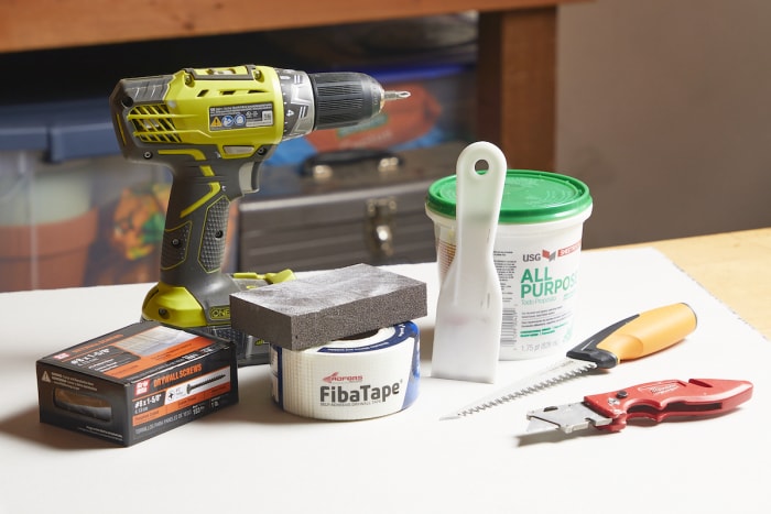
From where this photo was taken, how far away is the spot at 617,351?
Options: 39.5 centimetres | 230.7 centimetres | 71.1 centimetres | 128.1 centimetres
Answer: 128.1 centimetres
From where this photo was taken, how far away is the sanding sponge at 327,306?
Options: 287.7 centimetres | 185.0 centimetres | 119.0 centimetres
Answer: 119.0 centimetres
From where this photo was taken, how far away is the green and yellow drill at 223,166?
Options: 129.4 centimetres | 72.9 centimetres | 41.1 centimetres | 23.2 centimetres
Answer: 129.4 centimetres
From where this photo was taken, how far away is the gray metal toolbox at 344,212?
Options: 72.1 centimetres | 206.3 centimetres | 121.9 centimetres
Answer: 206.3 centimetres
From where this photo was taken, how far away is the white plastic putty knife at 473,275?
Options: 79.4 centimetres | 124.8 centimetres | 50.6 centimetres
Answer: 124.8 centimetres
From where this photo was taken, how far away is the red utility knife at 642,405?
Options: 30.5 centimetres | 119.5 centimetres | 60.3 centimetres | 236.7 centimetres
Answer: 119.5 centimetres
